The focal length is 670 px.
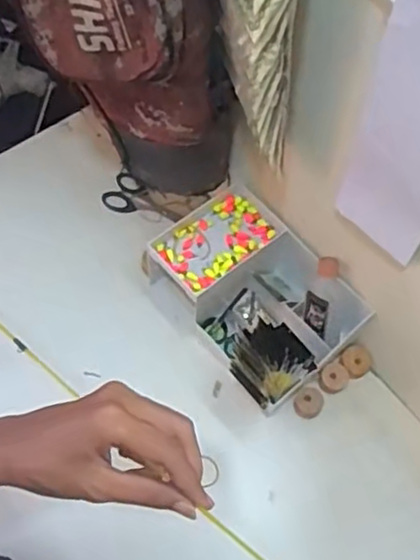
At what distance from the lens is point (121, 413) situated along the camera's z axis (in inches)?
15.84

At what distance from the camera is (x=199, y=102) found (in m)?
0.665

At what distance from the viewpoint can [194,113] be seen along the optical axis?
26.64 inches

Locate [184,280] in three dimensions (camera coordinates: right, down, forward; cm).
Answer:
(-2.9, 0.1, 76.3)

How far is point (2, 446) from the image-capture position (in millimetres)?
411

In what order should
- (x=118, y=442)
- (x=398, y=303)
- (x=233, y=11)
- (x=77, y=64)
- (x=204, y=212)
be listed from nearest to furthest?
1. (x=118, y=442)
2. (x=233, y=11)
3. (x=77, y=64)
4. (x=398, y=303)
5. (x=204, y=212)

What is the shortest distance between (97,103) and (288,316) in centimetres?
32.0

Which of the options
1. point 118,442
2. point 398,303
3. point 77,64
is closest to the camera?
point 118,442

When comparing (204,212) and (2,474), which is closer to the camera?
(2,474)

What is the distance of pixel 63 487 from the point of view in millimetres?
407

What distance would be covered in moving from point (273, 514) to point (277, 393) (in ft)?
0.428

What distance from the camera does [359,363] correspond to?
78.8 cm

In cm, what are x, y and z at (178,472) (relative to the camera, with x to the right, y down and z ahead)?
(-2.0, 12.0, 41.0)

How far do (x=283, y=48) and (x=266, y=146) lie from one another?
11.0 centimetres

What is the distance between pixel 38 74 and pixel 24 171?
13.9 cm

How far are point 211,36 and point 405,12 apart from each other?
0.214m

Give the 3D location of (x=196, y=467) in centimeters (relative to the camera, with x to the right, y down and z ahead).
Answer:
(-0.9, 12.0, 42.4)

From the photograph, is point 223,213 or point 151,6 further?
point 223,213

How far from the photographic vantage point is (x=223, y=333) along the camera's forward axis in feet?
2.637

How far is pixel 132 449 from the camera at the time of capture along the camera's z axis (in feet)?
1.321

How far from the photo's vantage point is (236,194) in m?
0.813

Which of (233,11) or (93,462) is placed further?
(233,11)

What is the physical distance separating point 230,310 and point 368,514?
276 mm
